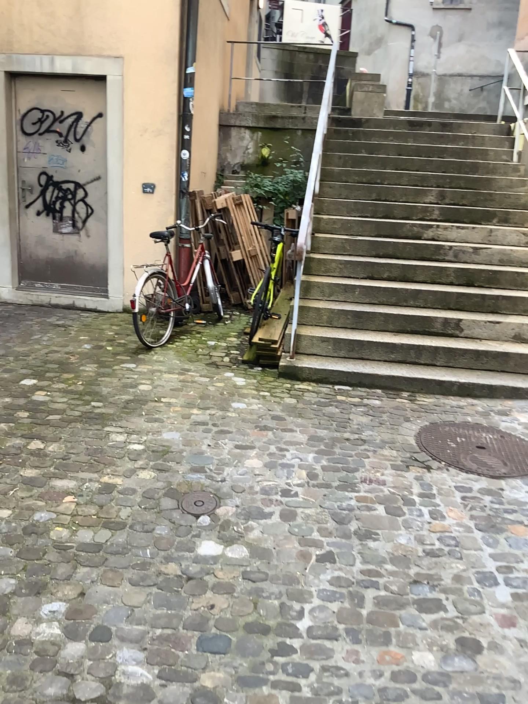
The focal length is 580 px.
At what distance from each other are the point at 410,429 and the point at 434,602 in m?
1.61

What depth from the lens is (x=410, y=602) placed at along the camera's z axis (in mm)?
2137

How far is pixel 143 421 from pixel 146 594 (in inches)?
58.6

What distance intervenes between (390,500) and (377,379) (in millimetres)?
1667

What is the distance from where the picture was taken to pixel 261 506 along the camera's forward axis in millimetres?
2715

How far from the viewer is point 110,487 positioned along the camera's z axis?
2799 mm

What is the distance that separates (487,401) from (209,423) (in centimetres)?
200

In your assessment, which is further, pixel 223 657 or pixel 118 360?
pixel 118 360

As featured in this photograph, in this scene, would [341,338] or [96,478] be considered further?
[341,338]

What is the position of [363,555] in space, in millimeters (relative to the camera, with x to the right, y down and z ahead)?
(410, 865, 2393)

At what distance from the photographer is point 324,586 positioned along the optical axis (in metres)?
2.21

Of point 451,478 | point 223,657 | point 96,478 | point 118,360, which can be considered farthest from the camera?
point 118,360

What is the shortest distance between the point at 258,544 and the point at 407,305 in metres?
3.04

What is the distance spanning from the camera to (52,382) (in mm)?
4020

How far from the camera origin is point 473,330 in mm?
4688

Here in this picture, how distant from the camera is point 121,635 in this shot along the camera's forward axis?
194 cm

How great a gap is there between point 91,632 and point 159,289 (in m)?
3.28

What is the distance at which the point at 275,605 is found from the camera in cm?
211

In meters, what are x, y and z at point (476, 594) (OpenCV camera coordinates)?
(0.80, 0.94, 2.20)

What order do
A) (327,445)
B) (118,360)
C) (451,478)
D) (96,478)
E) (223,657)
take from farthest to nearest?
(118,360) > (327,445) > (451,478) > (96,478) > (223,657)

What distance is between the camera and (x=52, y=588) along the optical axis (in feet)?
7.00

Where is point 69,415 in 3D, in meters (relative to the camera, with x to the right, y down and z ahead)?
(-1.18, 0.43, 3.54)

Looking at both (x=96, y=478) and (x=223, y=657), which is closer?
(x=223, y=657)
